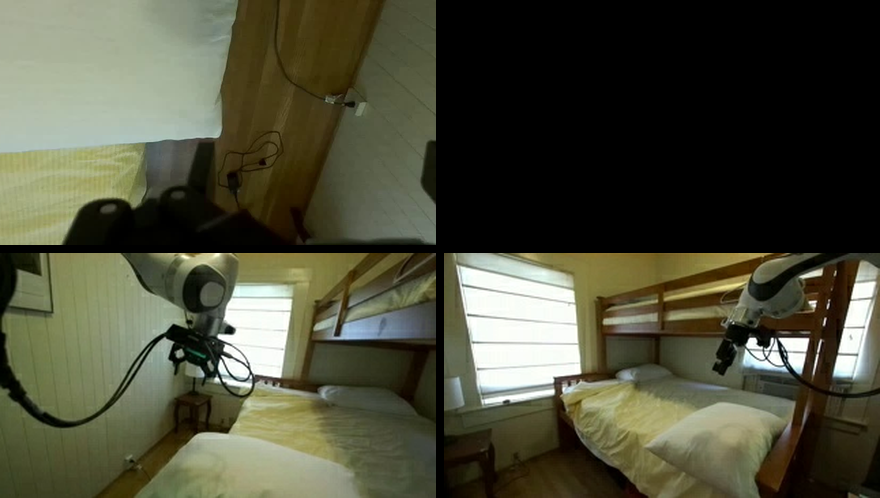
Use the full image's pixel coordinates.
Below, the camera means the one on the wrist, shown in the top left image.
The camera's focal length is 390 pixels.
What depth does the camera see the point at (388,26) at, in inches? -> The camera is 55.9 inches from the point at (388,26).
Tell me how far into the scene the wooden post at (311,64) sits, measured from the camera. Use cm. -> 156.6 centimeters.
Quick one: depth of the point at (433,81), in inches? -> Depth: 48.4 inches.
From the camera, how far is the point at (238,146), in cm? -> I'd estimate 176.8 centimeters.
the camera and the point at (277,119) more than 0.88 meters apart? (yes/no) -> yes
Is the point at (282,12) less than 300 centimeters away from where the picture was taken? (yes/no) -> yes
